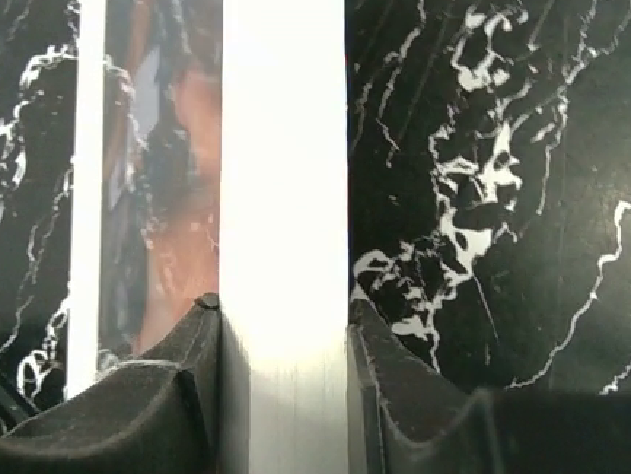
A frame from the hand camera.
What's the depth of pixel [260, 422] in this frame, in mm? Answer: 119 mm.
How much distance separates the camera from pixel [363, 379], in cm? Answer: 9.4 cm.
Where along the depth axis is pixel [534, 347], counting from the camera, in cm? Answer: 28.8 cm.
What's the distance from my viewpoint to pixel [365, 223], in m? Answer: 0.335 m.
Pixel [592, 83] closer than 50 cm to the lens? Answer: Yep.
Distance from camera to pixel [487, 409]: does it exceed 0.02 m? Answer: Yep.
